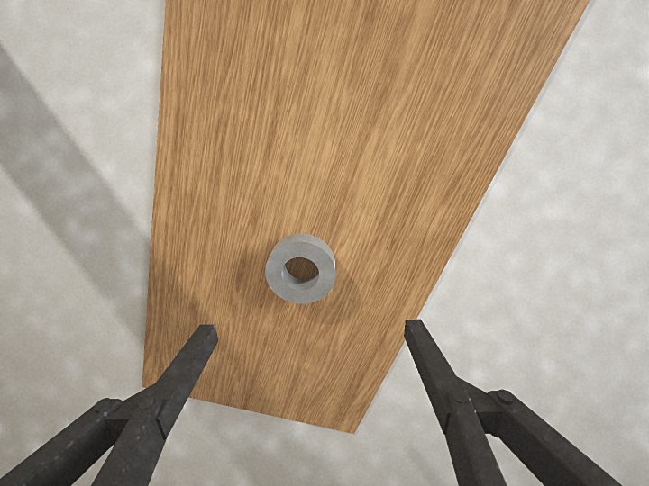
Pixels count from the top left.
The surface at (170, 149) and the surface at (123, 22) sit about 8cm from each other.
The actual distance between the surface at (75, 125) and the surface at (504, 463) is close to 60cm.
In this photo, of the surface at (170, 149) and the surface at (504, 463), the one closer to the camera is the surface at (170, 149).
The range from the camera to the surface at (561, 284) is 25cm.
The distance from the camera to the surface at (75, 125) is 20cm.
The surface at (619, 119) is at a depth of 19cm.
